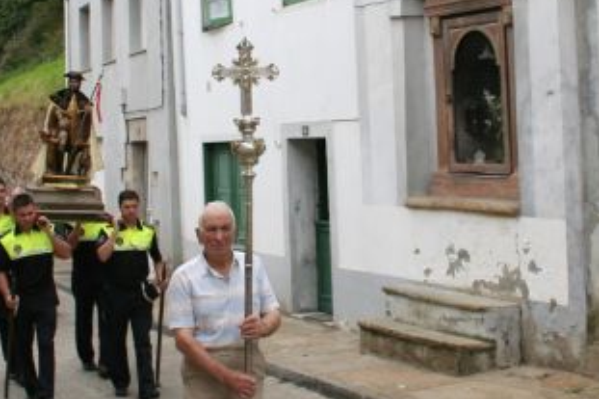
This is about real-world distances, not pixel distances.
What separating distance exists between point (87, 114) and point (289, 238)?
9.61 feet

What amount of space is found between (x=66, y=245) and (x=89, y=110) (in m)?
4.20

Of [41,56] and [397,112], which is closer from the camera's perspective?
[397,112]

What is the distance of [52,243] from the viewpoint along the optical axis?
10.3 metres

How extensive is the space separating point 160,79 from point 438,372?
9.82 meters

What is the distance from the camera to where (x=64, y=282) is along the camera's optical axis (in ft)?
68.9

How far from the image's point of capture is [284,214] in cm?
1521

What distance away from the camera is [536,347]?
1054 cm

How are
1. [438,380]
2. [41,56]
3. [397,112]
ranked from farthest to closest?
1. [41,56]
2. [397,112]
3. [438,380]

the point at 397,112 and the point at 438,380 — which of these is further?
the point at 397,112

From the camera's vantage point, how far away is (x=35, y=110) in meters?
32.4

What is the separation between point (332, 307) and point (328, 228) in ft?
3.37

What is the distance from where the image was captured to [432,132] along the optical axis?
12216 millimetres

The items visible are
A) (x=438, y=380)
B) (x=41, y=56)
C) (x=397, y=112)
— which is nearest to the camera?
(x=438, y=380)

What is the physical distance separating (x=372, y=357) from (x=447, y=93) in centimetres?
269

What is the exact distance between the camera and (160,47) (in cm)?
1926

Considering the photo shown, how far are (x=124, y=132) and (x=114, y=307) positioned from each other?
1136 centimetres

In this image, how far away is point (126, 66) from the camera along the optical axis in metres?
21.5

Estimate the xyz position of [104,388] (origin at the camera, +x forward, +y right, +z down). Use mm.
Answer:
(11041, -1779, 1725)

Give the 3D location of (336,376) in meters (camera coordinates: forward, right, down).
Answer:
(10.77, 0.33, 1.58)

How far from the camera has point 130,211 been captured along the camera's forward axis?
10.5 metres

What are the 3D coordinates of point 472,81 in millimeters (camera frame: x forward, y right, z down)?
(11615, 1673, -1135)

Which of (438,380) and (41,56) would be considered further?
(41,56)
